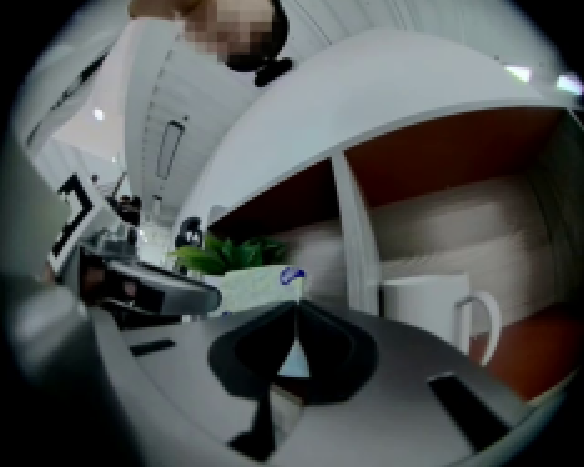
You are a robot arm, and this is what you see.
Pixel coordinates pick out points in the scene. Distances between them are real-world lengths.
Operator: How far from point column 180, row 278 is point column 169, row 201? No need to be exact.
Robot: 441 centimetres
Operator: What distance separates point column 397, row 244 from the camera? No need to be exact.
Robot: 17 centimetres
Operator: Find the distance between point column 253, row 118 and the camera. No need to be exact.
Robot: 88 centimetres
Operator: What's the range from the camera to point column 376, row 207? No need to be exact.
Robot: 20 centimetres
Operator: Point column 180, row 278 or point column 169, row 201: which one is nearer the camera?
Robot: point column 180, row 278
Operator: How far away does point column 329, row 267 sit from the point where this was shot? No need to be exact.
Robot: 23 centimetres
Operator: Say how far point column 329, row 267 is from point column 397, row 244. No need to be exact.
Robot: 11 centimetres
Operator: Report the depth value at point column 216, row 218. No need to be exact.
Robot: 25 centimetres
